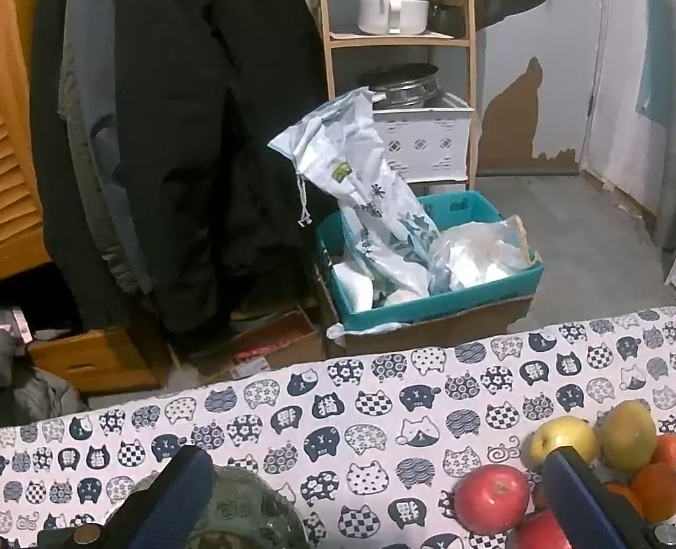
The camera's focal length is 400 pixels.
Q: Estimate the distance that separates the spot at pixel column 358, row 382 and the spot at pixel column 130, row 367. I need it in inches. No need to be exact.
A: 26 inches
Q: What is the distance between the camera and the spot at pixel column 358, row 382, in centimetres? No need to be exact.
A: 45 centimetres
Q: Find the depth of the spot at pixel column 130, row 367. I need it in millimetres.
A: 853 millimetres
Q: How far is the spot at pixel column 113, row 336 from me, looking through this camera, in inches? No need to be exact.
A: 31 inches
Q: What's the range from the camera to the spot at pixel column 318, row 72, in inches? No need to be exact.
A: 28 inches
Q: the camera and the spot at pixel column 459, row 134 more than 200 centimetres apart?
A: no
